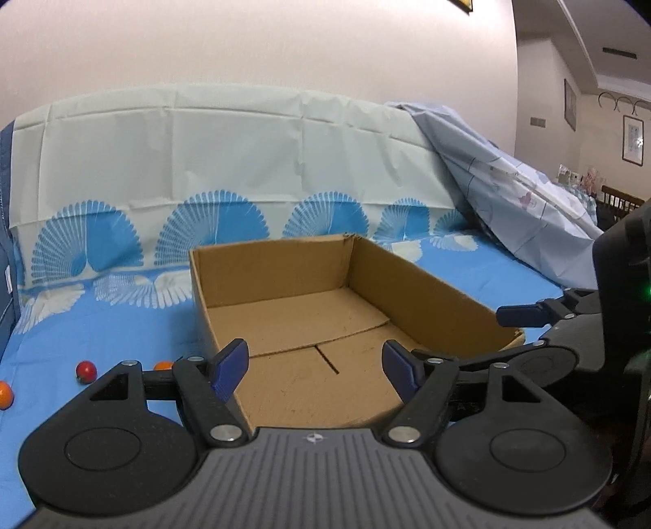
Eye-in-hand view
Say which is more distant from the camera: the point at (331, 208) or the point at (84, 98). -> The point at (331, 208).
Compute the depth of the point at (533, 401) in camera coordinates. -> ~0.065 m.
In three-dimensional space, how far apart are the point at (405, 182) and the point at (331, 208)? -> ~0.299 m.
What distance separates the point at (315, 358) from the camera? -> ~0.387 m.
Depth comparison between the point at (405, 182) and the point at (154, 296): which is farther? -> The point at (405, 182).
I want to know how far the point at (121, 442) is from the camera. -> ~0.049 m.
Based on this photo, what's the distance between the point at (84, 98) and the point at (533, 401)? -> ~0.799 m.
